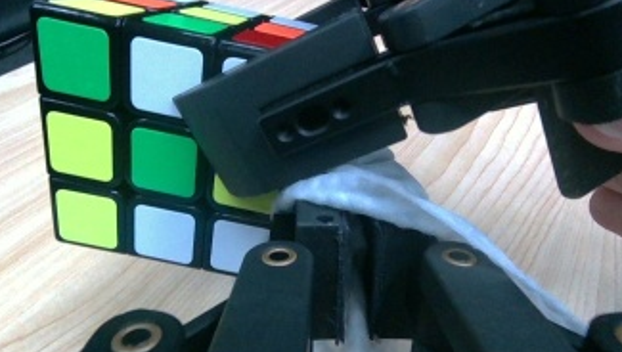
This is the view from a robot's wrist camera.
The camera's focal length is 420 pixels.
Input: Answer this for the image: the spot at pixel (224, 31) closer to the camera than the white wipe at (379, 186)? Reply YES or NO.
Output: YES.
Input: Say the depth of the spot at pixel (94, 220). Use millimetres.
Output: About 83 millimetres.
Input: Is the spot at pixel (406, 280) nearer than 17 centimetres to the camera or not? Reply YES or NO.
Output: YES.
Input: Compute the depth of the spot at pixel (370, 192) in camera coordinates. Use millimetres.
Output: About 96 millimetres.
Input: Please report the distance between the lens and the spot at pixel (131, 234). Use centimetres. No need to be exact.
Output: About 8 centimetres.
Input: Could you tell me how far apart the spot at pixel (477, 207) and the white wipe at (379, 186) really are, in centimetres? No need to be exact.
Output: About 16 centimetres.
